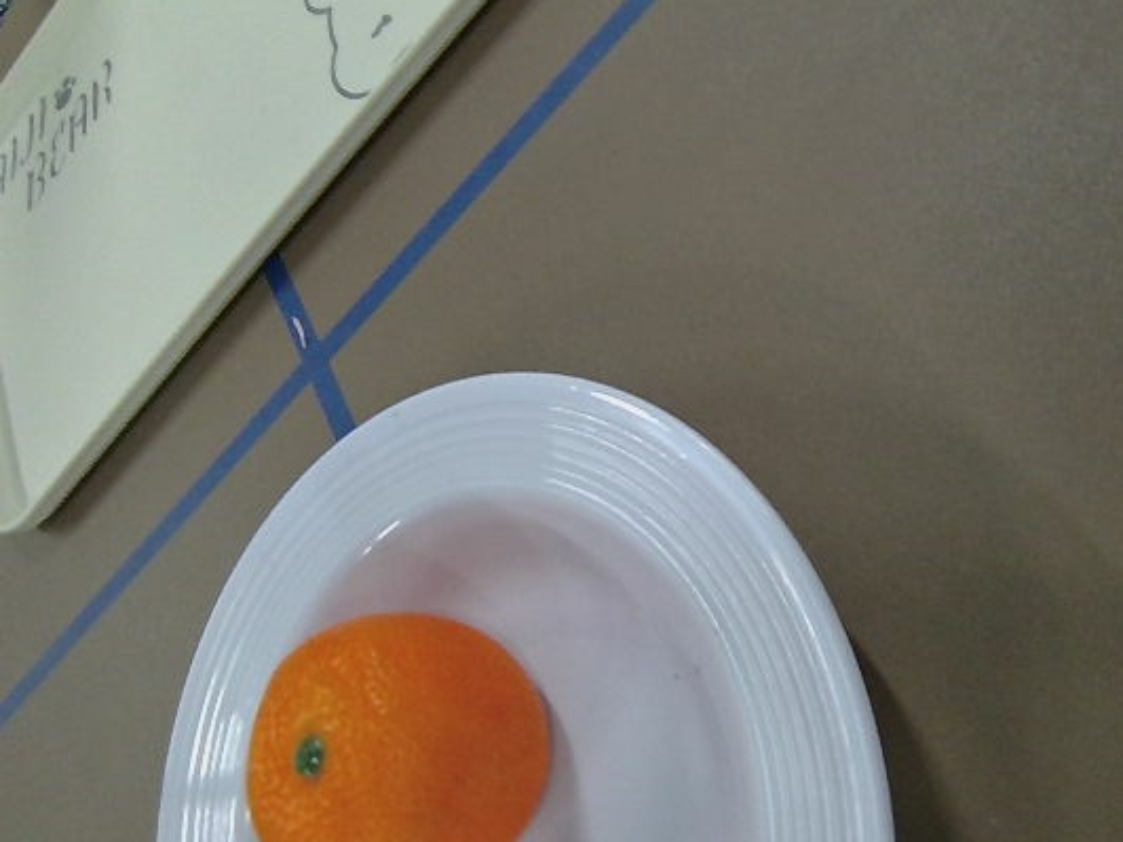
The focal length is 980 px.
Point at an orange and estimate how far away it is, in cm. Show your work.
Position in the image: (402, 729)
Opposite edges: (252, 743), (545, 782)
Size in the image = √((545 - 252)² + (782 - 743)²) = 296 px
Physical size ≈ 7.1 cm
Depth = focal length · physical size / size in the image = 980 · 7.1 / 296 = 23.5 cm
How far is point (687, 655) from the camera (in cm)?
22.7
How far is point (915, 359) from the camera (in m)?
0.231
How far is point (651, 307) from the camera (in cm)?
27.6
